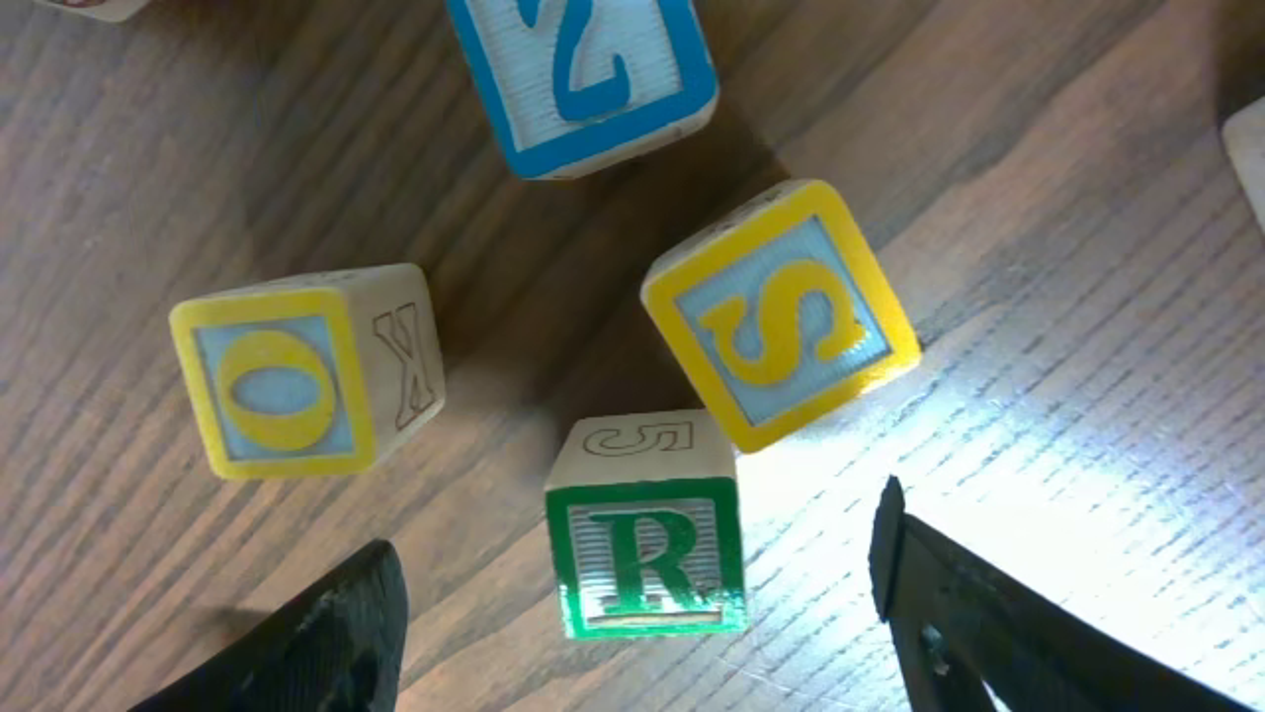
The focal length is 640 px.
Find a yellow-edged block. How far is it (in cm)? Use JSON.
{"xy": [771, 303], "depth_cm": 8.8}
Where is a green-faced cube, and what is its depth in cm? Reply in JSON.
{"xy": [643, 483], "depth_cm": 9.7}
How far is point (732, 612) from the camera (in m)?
0.101
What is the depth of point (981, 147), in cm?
10.9
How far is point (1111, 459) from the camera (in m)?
0.120
